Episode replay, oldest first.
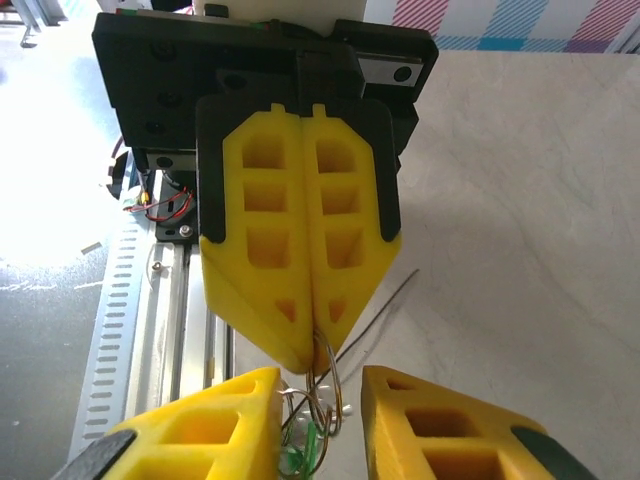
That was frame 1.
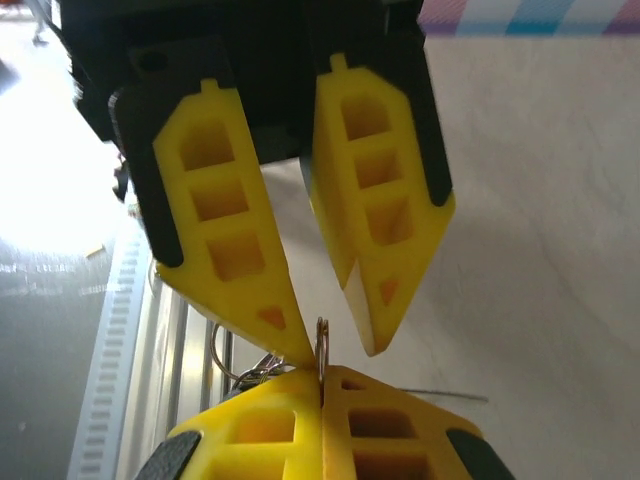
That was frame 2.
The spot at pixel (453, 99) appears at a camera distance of 55.2 centimetres.
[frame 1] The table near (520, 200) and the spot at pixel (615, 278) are 14.1 centimetres apart.
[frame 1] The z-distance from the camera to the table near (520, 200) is 51.1 centimetres.
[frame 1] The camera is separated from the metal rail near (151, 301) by 40.5 centimetres.
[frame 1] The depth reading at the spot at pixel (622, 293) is 45.6 centimetres.
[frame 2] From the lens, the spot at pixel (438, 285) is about 42.9 centimetres away.
